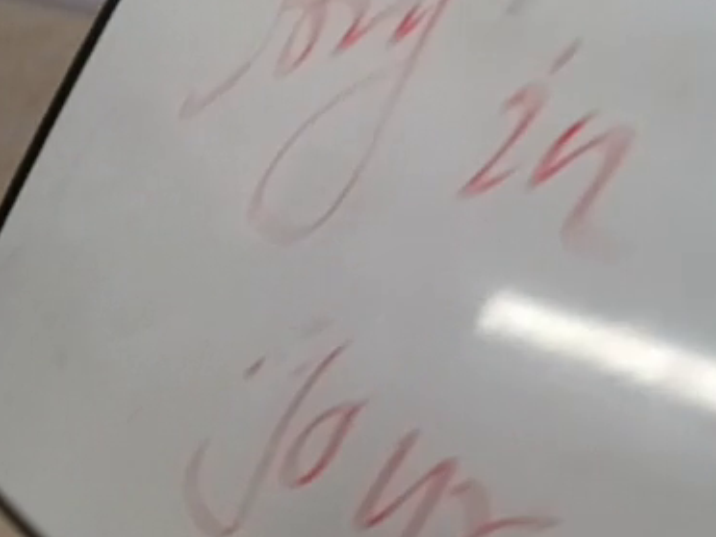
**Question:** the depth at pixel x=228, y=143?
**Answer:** 0.346 meters, roughly.

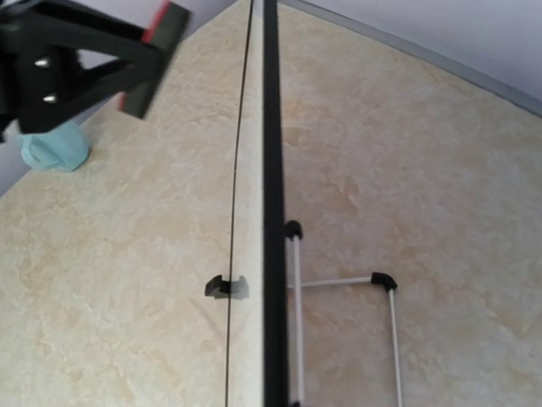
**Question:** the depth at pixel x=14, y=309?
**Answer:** 0.518 meters, roughly.

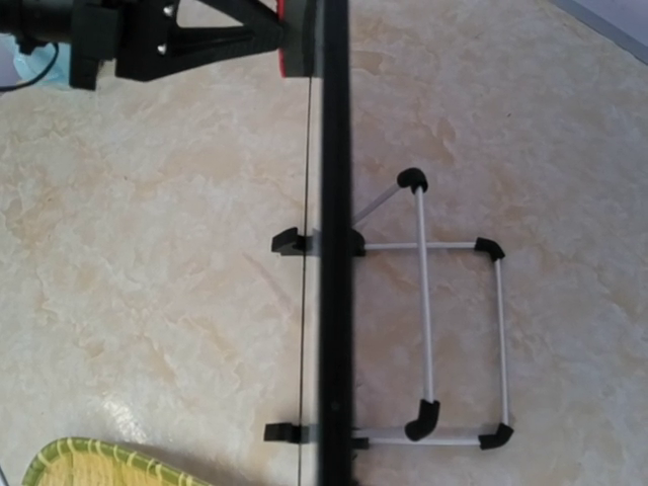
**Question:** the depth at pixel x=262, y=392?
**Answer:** 0.389 meters, roughly.

